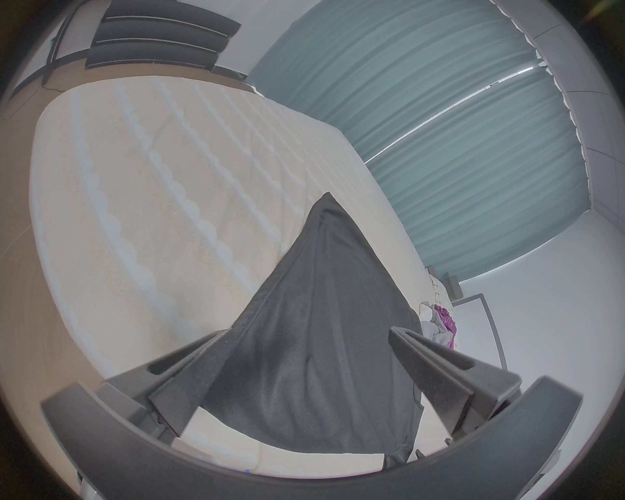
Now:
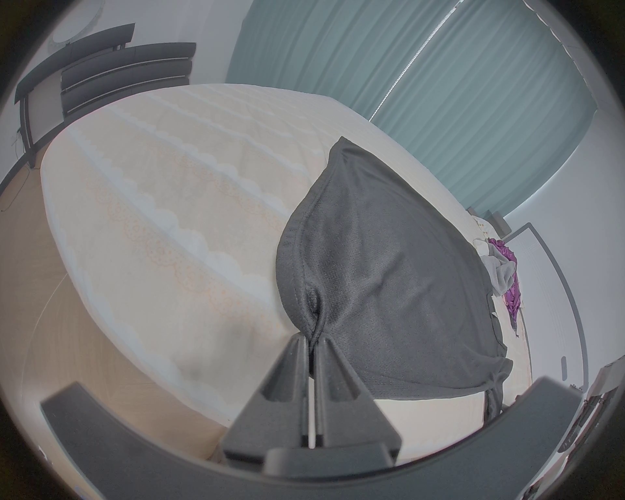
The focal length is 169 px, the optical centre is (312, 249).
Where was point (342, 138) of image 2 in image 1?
[327, 194]
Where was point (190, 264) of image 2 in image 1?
[164, 327]
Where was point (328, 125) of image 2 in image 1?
[321, 172]
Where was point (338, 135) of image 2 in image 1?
[325, 188]
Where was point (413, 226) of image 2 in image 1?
[361, 297]
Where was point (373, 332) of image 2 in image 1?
[292, 393]
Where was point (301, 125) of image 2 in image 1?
[295, 170]
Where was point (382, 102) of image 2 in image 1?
[383, 150]
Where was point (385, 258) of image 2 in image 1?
[321, 332]
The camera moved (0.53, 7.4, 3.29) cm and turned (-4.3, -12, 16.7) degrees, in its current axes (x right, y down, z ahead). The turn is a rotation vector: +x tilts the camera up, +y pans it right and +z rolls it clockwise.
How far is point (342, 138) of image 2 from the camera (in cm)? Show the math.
Same point in image 1: (327, 194)
Lens distortion: too large to triangulate
Estimated depth ≈ 35.2 cm
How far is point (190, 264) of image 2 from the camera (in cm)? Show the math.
Same point in image 1: (164, 327)
Lens distortion: too large to triangulate
Estimated depth ≈ 9.7 cm
